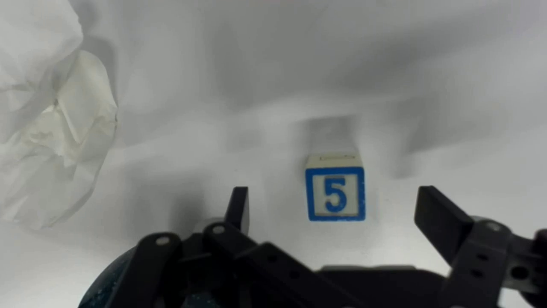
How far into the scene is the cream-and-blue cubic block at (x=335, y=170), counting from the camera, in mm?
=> It's roughly 158 mm from the lens.
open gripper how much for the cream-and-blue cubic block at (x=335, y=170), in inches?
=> Around 1.1 in across.
